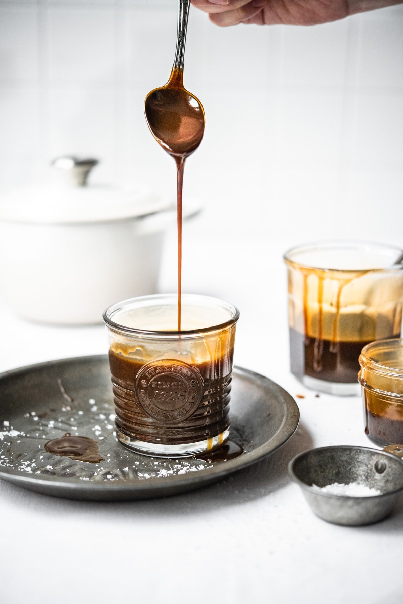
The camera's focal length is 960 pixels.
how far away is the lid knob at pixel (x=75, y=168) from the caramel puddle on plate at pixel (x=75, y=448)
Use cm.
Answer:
31.4
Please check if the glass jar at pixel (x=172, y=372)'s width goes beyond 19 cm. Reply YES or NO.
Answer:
NO
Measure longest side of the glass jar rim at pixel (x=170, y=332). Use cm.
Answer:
8.7
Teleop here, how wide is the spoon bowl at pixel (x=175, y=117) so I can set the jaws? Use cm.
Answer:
3.9
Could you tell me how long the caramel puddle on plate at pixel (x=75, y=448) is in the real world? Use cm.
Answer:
3.9
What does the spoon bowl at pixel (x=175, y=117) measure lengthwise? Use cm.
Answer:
5.9
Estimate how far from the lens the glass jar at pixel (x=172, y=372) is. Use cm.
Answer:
58.7
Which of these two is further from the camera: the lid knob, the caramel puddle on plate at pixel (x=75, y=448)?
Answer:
lid knob
